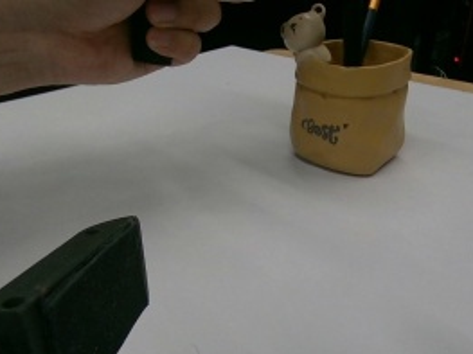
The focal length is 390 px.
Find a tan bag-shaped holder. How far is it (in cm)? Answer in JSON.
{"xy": [348, 112], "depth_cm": 25.2}
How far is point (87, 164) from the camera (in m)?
0.318
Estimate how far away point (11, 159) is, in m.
0.331
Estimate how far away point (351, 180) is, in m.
0.276
